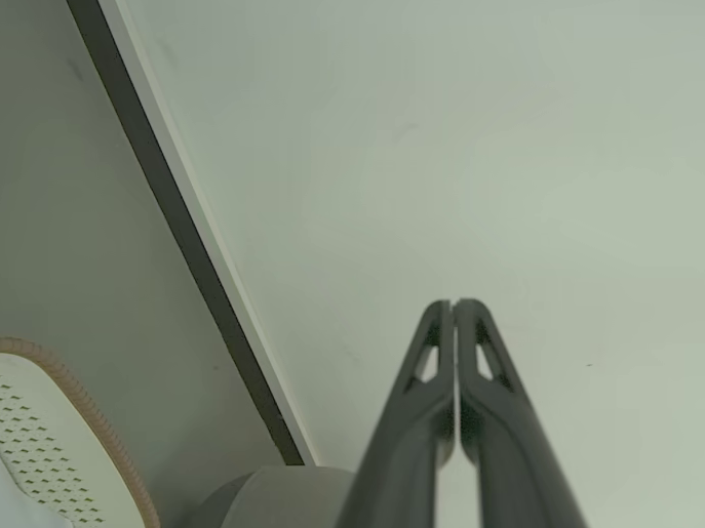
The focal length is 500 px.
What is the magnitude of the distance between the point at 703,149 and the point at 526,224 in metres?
0.234

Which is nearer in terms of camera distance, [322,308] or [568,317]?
[568,317]

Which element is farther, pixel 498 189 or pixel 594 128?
pixel 498 189

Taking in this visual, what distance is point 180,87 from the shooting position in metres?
0.680

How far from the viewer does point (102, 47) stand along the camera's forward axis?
673mm

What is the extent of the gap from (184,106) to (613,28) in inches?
20.94

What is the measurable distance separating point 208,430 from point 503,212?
22.67 inches

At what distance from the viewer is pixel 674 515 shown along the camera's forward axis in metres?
0.890

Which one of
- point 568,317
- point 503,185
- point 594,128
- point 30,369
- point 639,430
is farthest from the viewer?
point 639,430

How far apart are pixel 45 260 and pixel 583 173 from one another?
25.02 inches

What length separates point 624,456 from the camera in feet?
2.748

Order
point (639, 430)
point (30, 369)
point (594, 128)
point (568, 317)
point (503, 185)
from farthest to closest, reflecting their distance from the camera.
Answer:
point (639, 430) > point (568, 317) > point (503, 185) > point (594, 128) > point (30, 369)

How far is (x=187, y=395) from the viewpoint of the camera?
80.4 centimetres

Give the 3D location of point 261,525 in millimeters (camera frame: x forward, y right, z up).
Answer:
(651, -114, -332)

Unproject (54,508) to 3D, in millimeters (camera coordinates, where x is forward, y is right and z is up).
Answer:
(516, -281, -233)

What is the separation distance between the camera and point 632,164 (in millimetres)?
578

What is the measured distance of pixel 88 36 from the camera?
0.670m

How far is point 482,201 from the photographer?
0.654 m

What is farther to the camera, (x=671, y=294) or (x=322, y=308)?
(x=322, y=308)

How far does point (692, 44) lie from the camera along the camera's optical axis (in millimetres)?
495

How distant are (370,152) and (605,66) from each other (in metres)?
0.302

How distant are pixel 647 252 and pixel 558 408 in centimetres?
32.8

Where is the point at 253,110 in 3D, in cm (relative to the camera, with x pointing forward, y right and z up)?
(67.1, -12.1, 19.6)
